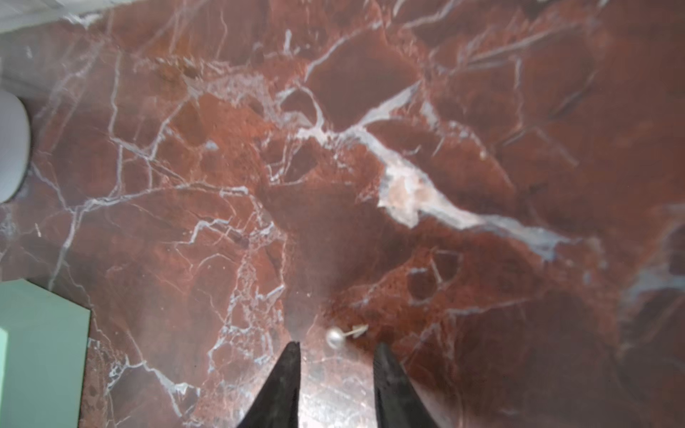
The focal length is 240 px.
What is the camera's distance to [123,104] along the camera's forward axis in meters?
0.161

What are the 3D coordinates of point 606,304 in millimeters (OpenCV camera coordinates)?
(88, 27, 78)

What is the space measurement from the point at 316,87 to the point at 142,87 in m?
0.124

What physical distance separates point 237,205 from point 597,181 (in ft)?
0.479

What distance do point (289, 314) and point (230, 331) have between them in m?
0.037

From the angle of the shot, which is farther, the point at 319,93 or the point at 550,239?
the point at 319,93

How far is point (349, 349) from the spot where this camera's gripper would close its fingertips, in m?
0.012

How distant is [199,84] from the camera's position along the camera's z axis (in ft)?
0.454

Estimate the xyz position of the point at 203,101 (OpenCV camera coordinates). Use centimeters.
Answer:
(-7.4, -6.1, 13.7)

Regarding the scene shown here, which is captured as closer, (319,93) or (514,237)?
(514,237)

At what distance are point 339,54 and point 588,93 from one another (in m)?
0.093

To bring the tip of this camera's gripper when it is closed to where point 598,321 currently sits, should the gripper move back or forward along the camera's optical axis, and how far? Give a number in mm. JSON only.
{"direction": "back", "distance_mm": 17}

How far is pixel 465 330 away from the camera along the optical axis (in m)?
0.090

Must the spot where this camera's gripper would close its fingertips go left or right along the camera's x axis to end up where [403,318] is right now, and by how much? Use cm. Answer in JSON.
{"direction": "right", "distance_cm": 2.7}

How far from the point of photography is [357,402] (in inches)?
4.06

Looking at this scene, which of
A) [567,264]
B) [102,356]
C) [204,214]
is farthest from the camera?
[102,356]

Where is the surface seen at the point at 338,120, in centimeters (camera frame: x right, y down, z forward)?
(0.2, -4.0, 11.0)

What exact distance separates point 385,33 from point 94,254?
0.725 feet

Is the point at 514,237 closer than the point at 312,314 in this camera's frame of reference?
Yes

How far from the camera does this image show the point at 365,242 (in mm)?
104

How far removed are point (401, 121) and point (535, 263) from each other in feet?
0.227

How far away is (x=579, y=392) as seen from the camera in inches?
3.12

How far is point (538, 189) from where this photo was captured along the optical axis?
0.084 meters

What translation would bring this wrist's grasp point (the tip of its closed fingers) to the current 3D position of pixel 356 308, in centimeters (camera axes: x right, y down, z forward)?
(0.9, -1.3, 0.9)

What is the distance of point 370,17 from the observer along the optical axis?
0.348 feet

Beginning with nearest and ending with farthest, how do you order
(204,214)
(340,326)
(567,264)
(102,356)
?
(567,264) → (340,326) → (204,214) → (102,356)

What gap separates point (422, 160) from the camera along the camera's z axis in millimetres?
97
